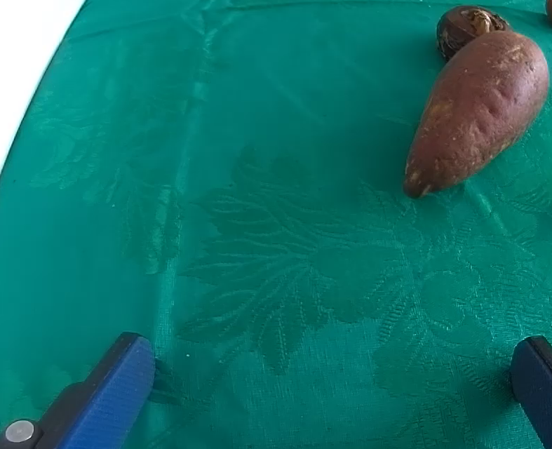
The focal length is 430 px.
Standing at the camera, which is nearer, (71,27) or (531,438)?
(531,438)

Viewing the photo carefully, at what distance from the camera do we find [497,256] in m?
0.122

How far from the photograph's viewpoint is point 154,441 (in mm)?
102

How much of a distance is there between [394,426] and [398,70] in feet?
0.487

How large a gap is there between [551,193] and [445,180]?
0.049 meters

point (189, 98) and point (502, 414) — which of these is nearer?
point (502, 414)

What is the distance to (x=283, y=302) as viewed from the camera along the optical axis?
122 mm

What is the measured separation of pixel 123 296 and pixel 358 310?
0.235 ft

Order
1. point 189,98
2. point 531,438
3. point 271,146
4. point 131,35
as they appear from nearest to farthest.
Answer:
point 531,438
point 271,146
point 189,98
point 131,35

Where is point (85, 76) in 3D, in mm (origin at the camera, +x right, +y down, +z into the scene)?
(-103, -77, 206)

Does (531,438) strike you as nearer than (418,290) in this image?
Yes

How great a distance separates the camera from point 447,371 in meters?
0.104

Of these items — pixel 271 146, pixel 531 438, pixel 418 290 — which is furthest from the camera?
pixel 271 146

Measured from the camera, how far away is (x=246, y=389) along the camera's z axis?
0.109 meters

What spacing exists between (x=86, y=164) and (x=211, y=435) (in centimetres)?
11.7

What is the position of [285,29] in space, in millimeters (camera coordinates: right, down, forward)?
(3, -101, 209)

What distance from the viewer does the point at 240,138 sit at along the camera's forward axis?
0.163m

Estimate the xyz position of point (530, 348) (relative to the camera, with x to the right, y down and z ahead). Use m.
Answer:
(0.061, 0.031, 0.089)

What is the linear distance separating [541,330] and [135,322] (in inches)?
4.71

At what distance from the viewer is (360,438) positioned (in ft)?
0.320

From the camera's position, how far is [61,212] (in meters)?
0.152

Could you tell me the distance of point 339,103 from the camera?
17.0 cm

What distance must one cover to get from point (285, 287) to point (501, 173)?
3.47 inches
